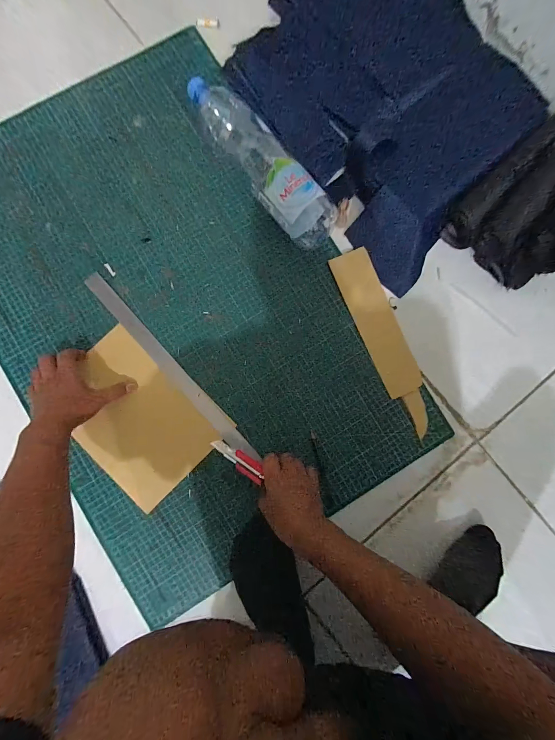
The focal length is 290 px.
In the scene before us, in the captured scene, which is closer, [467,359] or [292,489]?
[292,489]

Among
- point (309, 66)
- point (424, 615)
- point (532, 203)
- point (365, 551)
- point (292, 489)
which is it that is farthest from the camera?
point (309, 66)

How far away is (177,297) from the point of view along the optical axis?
1.690 feet

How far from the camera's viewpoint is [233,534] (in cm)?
49.1

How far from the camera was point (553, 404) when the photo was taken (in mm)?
534

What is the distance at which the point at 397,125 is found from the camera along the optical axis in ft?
1.670

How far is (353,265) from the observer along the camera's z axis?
0.526 meters

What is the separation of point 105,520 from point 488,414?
67.7cm

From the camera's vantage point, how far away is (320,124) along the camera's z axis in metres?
0.510

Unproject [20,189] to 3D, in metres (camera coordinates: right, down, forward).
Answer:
(-0.454, -0.319, 0.517)

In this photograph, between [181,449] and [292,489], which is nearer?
[292,489]

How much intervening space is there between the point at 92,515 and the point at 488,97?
100.2 cm

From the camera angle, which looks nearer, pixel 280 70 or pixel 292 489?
pixel 292 489

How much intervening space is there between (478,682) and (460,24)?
967 mm

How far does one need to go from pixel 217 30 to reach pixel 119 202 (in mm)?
393

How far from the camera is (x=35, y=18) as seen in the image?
54.5 cm

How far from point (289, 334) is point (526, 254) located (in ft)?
1.337

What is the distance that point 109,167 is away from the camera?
53.1 centimetres

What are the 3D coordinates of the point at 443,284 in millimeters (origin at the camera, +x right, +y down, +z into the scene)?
(305, -157, 537)

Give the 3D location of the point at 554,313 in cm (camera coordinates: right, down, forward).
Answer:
(52.3, -10.7, 55.2)

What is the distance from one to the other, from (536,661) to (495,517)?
181mm

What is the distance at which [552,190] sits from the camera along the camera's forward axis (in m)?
0.462

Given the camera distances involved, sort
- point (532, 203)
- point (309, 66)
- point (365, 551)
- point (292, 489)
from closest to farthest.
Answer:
point (365, 551) → point (292, 489) → point (532, 203) → point (309, 66)
